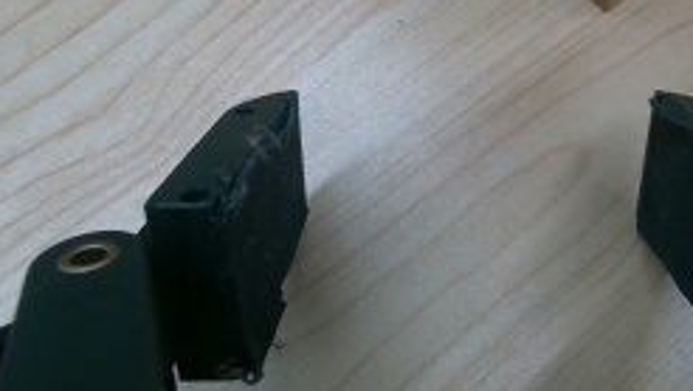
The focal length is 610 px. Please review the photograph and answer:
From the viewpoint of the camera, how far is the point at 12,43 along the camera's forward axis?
129 millimetres

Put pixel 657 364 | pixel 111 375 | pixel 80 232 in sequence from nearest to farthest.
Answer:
1. pixel 111 375
2. pixel 657 364
3. pixel 80 232

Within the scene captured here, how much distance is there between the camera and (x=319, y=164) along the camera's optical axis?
0.365 feet

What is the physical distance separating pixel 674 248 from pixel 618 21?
57 mm

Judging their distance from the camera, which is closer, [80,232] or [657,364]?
[657,364]

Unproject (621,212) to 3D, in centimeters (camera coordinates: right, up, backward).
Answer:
(4.8, -0.3, -10.1)

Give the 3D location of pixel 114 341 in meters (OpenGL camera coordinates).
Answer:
(-0.020, -0.013, -0.057)

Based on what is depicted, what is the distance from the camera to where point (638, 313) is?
0.310 feet

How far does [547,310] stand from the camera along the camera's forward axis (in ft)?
0.32

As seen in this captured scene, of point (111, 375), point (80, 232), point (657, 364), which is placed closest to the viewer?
point (111, 375)

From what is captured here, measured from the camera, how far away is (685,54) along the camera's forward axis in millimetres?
111

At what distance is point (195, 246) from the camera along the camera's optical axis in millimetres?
69

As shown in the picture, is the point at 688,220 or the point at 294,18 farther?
the point at 294,18

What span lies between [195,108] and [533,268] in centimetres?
6.8

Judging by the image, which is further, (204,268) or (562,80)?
(562,80)

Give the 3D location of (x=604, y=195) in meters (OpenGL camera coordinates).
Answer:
(0.045, 0.000, -0.103)

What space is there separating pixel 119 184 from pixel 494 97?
0.07 meters

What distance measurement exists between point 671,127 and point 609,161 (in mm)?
30

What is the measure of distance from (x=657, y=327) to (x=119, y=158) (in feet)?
0.32

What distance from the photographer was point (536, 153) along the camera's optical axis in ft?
0.35

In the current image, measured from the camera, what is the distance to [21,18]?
0.430ft

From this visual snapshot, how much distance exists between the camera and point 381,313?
0.10 meters

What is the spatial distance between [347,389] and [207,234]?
41 millimetres
